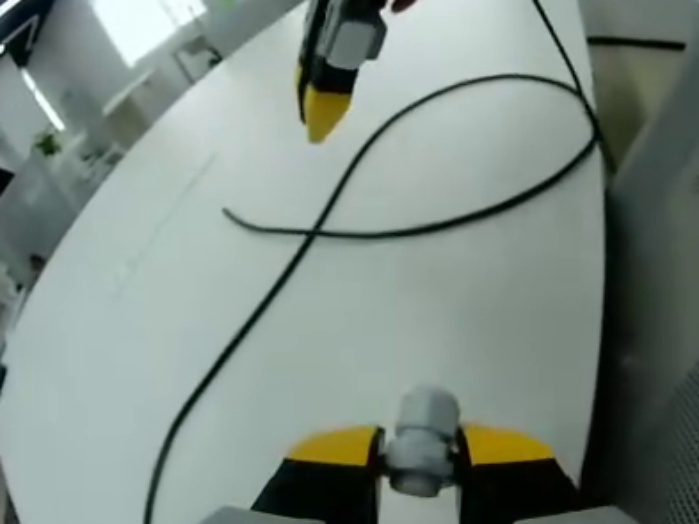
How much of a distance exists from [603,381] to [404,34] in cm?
68.8

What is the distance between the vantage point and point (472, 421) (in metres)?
0.200

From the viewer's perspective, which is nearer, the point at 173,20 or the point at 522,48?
the point at 522,48

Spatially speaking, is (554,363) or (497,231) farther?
(497,231)

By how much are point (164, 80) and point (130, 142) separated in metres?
0.651

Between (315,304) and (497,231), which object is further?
(315,304)

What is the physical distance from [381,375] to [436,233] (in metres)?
0.123

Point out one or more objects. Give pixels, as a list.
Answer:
- small grey cable gland [424,441]

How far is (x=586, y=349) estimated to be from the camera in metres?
0.191

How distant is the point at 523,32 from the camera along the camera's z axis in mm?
474

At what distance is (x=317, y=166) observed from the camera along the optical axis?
1.426 feet

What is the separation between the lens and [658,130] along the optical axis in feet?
0.595

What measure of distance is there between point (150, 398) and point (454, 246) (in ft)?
1.073

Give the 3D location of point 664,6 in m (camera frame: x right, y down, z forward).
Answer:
(1.726, -1.524, 1.197)

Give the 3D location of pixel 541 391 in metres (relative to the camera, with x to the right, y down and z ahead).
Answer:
(0.110, 0.078, 0.191)

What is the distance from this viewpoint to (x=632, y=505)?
5.07 inches

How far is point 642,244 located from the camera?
205 mm

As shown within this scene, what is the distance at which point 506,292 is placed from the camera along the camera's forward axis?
0.787 feet
